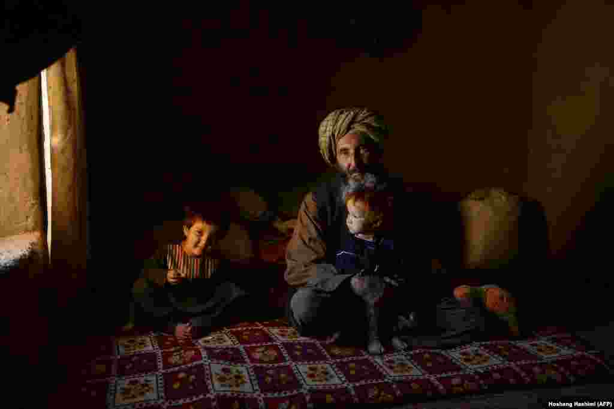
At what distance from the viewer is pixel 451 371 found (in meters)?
2.69

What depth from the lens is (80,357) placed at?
2850 mm

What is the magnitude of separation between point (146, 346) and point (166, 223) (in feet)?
3.75

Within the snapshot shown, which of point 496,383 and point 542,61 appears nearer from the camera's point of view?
point 496,383

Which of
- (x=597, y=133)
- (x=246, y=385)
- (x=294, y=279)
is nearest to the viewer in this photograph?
(x=246, y=385)

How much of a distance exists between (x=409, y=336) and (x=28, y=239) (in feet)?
7.12

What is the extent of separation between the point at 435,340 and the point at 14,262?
7.35ft

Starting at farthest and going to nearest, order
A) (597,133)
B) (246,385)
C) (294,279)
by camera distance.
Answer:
(597,133)
(294,279)
(246,385)

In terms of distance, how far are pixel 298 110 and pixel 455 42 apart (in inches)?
60.4

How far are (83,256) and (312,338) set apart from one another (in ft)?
4.78

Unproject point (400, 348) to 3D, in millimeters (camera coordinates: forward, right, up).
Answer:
(2975, 529, -819)

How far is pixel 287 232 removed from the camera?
4.09 m

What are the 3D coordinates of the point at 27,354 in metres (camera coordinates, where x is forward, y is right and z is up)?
(2.52, -1.35, -0.72)

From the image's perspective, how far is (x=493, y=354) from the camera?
2879mm

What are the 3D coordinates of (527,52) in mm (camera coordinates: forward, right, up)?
(4754, 2005, 1379)

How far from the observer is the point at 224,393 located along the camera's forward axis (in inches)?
95.8

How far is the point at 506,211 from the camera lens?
3652 mm

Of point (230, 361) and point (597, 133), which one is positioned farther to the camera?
point (597, 133)

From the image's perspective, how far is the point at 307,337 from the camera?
125 inches

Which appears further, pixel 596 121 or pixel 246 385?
pixel 596 121

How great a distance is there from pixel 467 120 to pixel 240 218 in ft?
7.45

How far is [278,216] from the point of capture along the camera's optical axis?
418cm

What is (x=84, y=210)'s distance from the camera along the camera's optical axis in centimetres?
315
